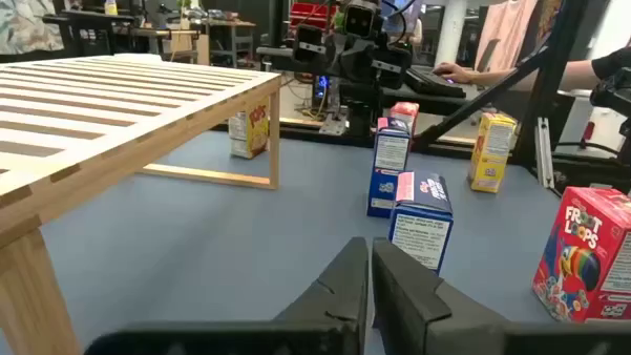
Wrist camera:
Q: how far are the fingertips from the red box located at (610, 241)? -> about 9.9 inches
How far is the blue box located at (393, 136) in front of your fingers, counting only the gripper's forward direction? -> about 12.6 inches
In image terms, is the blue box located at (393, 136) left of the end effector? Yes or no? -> no
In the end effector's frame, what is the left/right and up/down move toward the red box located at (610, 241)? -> right 7.8 inches; down 2.7 inches
